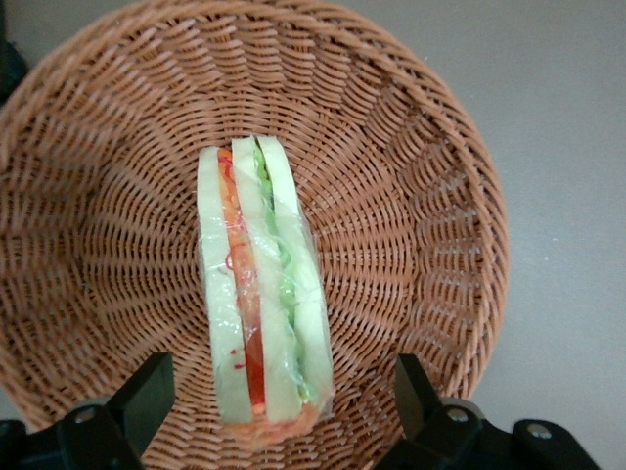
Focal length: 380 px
Between the surface at (566, 220) and the surface at (294, 372), what's closest to the camera? Tell me briefly.

Looks like the surface at (294, 372).

Which one is farther, camera-wise: the sandwich near (263, 312) or the surface at (364, 193)? Tell me briefly.

The surface at (364, 193) is the farther one.

What depth would a depth sensor at the camera report for the surface at (541, 40)? (in inches) Tell me briefly.

That's 9.8 inches.

What's the distance to the surface at (264, 382) from the camera position? (in inches) Tell me briefly.

It's roughly 5.6 inches from the lens.

Check whether the distance from the camera to the surface at (61, 182) is below 4.6 inches. Return a boolean.

False

The sandwich near (263, 312) from the surface at (118, 49), distance? (in inches) Tell me briefly.

It comes to 6.2 inches.

